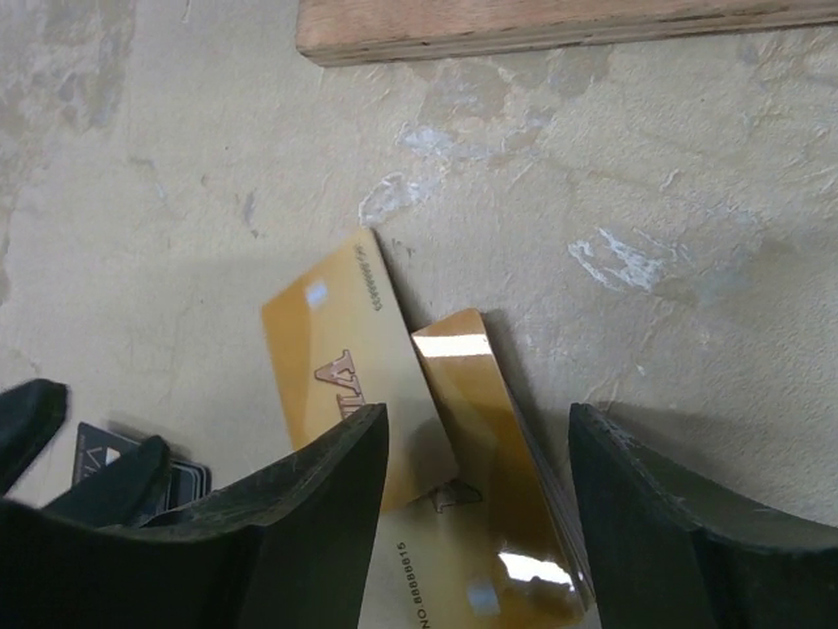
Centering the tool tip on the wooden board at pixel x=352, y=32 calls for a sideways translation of 4 centimetres to the left.
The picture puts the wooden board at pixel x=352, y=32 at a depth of 17 centimetres.
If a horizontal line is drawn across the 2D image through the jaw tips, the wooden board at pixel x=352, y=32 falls above it.
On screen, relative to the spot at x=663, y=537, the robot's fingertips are higher.
